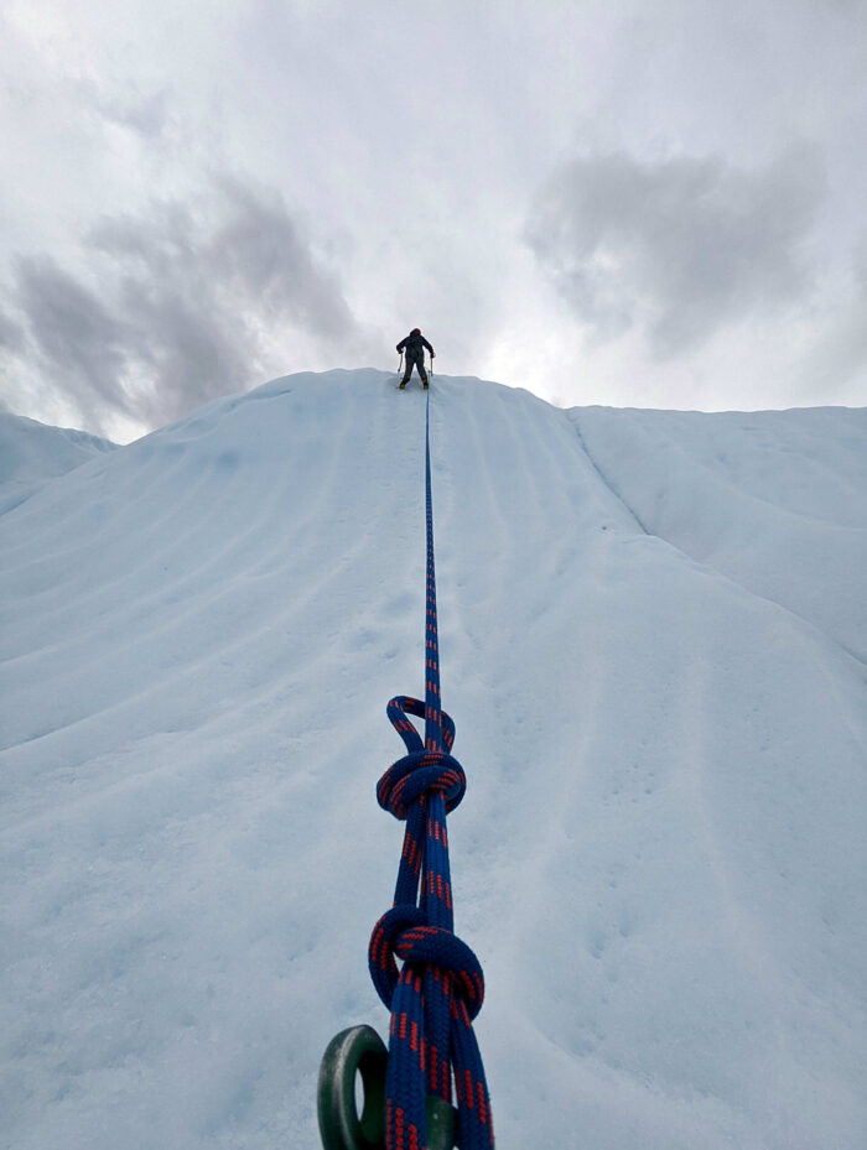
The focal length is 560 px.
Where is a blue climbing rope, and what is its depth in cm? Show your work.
Position in the image: (425, 919)
Edge pixels: (425, 417), (425, 1141)
Size in the image = 1141 - 417 = 724 px
Physical size: about 600.0 cm
Distance from the camera = focal length * physical size / size in the image = 560 * 600.0 / 724 = 464.1 cm
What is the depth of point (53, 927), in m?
7.464
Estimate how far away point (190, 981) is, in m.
6.932
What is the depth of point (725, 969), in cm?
703.0
